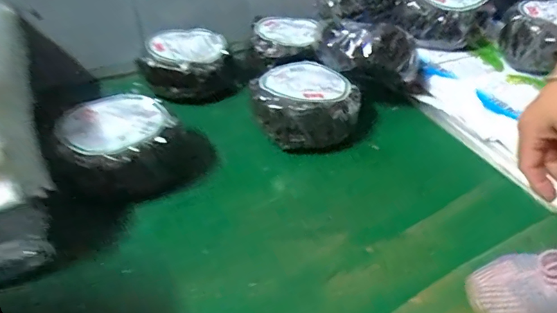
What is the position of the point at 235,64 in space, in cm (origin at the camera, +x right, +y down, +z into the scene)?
(-8.3, -17.8, 87.8)

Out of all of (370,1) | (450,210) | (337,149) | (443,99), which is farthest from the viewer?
(370,1)

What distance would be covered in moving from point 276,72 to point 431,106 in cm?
29.7

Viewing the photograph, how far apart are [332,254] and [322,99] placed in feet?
0.834

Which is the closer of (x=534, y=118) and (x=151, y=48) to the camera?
(x=534, y=118)

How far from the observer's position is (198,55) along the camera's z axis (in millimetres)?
841

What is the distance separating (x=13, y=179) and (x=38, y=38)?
0.398 m

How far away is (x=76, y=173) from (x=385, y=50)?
0.521 meters

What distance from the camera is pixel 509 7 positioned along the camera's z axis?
90.7 centimetres

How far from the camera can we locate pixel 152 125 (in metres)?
0.667

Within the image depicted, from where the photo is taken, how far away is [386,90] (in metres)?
0.837

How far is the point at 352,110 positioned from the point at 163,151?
31.8cm

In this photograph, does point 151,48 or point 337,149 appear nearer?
point 337,149

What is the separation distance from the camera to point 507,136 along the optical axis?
73.8 cm

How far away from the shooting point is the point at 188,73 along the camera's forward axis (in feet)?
2.741

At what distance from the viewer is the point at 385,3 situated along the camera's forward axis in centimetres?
95.3

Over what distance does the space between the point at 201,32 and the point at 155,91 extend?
161mm

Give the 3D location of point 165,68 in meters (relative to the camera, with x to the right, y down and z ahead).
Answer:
(-0.204, -0.160, 0.827)

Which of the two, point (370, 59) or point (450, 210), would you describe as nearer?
point (450, 210)

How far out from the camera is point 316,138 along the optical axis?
0.740 metres

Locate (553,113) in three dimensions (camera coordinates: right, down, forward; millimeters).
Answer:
(228, -35, 378)

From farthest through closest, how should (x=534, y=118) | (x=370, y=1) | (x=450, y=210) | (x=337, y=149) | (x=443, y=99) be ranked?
1. (x=370, y=1)
2. (x=443, y=99)
3. (x=337, y=149)
4. (x=450, y=210)
5. (x=534, y=118)

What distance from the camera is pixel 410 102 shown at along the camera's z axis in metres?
0.864
